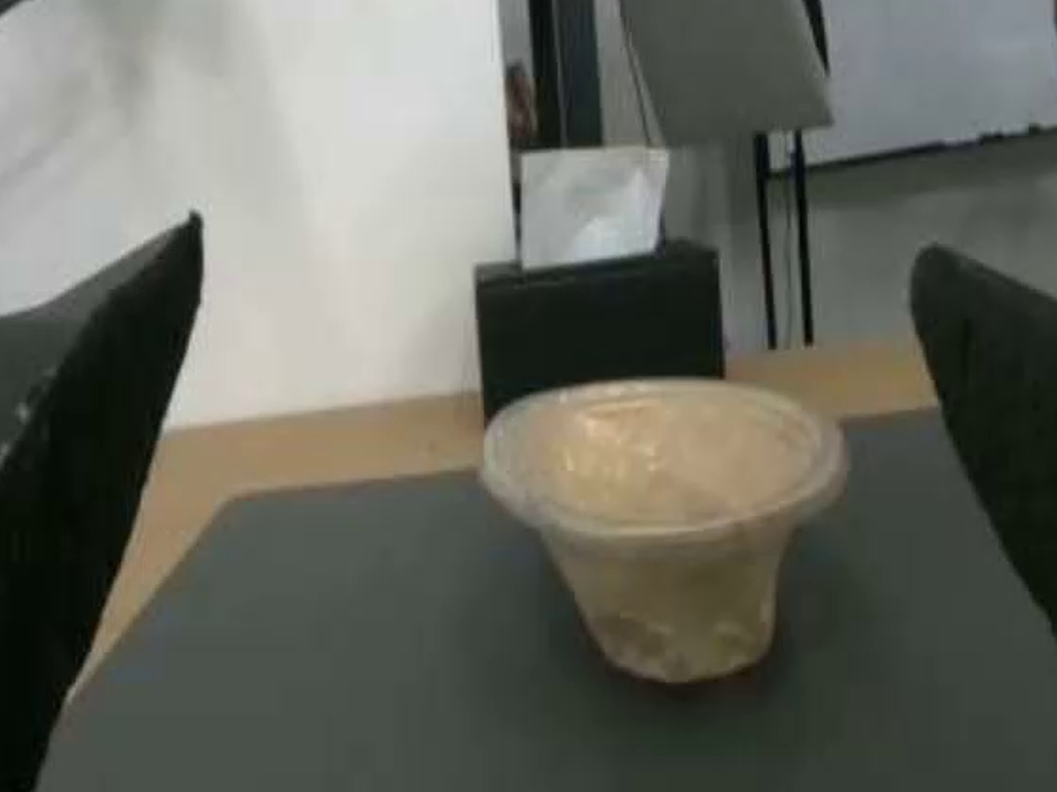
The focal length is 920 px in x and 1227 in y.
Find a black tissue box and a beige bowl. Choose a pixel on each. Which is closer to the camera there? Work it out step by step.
Black tissue box: pixel (638, 314), depth ≈ 73.8 cm
Beige bowl: pixel (664, 494), depth ≈ 45.3 cm
Compare the depths: 45.3 < 73.8
Closer: beige bowl
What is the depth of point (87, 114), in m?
0.897
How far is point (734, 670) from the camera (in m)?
0.374
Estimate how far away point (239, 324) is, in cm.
90.7
